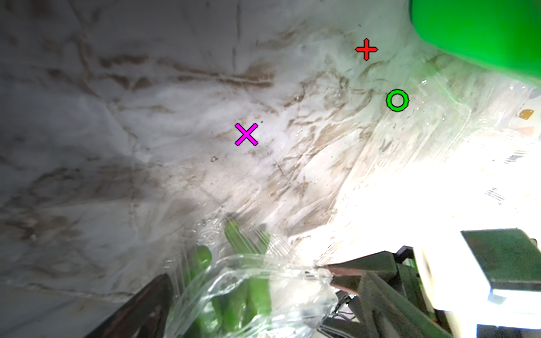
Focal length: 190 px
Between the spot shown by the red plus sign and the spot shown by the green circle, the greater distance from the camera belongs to the spot shown by the green circle.
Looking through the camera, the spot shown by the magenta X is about 4.6 inches away.
